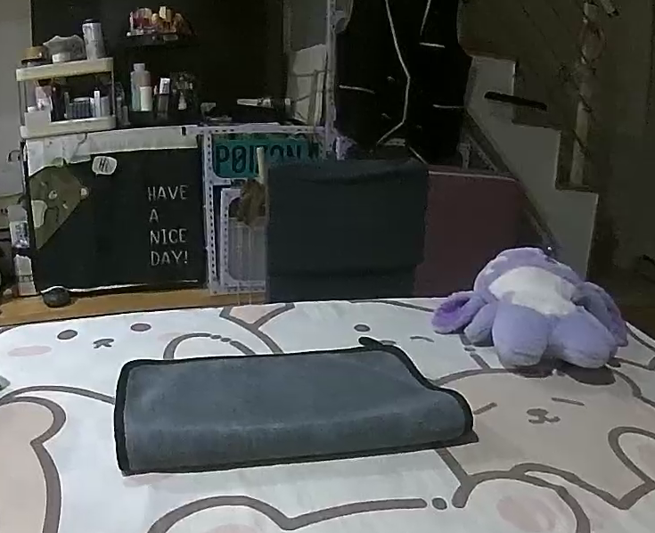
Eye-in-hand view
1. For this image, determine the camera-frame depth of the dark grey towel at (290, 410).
It's about 0.57 meters away.
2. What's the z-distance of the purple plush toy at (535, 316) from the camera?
0.71 meters from the camera.
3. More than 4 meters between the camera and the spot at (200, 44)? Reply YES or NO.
NO
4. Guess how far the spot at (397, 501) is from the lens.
0.47 meters.
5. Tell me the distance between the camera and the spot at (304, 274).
Around 1.50 meters.
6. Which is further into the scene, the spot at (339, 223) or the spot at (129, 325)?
The spot at (339, 223) is the farther one.
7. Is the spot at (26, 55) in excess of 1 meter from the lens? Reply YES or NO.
YES
